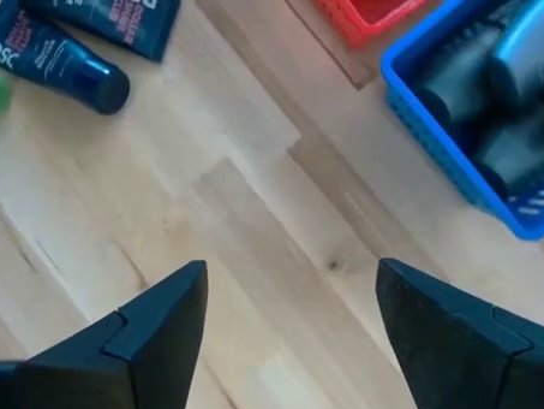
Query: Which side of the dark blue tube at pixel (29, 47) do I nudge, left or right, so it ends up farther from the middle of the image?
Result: Right
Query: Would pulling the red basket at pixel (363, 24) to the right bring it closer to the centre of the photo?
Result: No
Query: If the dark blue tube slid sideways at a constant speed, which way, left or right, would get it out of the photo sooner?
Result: Left
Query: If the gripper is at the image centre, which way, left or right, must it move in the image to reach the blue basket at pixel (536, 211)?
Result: Right
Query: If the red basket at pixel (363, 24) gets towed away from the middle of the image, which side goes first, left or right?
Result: Right
